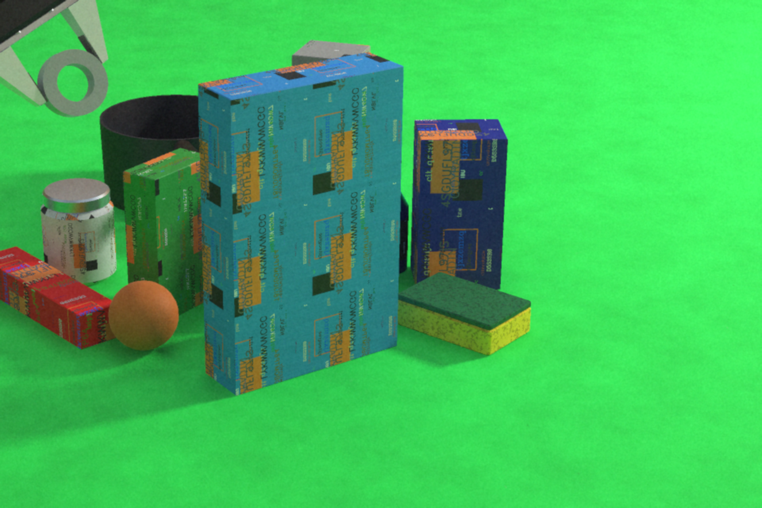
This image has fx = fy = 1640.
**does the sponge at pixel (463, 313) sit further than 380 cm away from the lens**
no

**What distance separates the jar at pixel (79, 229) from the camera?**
168 cm

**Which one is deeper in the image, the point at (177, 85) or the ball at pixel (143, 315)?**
the point at (177, 85)

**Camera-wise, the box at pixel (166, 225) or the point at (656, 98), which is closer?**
the box at pixel (166, 225)

